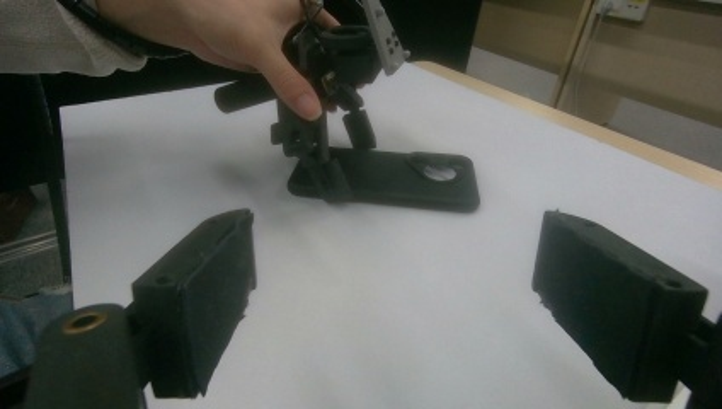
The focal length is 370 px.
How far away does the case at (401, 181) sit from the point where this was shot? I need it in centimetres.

33.1 cm.

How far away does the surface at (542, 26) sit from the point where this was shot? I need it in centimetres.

159.4 cm.

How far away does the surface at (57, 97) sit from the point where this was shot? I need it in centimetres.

81.5 cm.

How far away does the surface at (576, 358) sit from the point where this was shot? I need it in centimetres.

20.8 cm.

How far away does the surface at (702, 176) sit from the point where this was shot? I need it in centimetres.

40.5 cm.

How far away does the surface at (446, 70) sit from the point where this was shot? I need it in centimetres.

66.2 cm.

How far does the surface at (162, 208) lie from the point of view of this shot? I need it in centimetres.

30.7 cm.

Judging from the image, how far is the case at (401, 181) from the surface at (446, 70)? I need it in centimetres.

41.4 cm.

